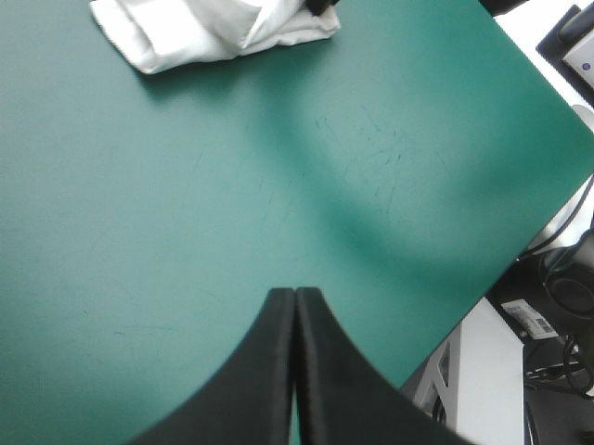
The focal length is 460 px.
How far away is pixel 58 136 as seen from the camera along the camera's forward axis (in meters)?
0.429

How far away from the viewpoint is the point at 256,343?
0.088m

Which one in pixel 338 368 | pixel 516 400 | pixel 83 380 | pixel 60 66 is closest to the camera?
pixel 338 368

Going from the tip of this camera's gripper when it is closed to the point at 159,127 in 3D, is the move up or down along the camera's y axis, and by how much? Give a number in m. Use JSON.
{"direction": "up", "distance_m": 0.105}

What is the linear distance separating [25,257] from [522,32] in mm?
757

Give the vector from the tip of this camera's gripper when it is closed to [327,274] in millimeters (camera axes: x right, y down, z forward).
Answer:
(33, 46, 348)

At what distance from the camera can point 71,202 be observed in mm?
411

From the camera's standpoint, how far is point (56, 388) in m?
0.356

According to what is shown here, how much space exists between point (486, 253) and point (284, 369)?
0.525 metres

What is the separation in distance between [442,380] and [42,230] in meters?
0.519

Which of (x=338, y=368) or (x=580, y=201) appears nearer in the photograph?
(x=338, y=368)

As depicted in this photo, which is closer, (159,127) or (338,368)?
(338,368)

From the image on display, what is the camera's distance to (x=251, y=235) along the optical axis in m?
0.457

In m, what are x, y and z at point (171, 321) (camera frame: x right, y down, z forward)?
(-0.106, 0.106, 0.402)

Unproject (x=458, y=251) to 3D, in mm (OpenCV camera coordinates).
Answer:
(193, 61, 537)

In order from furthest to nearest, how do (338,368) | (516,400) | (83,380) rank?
(516,400)
(83,380)
(338,368)

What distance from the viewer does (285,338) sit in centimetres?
9.0

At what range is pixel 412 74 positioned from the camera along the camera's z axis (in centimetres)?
62.1

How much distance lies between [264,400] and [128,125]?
0.431 meters

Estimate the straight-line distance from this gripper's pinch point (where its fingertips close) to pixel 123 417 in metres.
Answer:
0.312

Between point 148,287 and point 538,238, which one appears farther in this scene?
point 538,238

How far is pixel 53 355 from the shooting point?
36.4cm

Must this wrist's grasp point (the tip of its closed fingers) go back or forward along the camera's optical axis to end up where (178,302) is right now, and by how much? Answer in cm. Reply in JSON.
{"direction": "forward", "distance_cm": 29.0}

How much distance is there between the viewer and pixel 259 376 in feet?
0.251

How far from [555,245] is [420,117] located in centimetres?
24.3

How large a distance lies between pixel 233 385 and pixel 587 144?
2.521ft

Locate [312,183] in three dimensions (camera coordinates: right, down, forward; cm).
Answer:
(2.1, -1.8, 50.4)
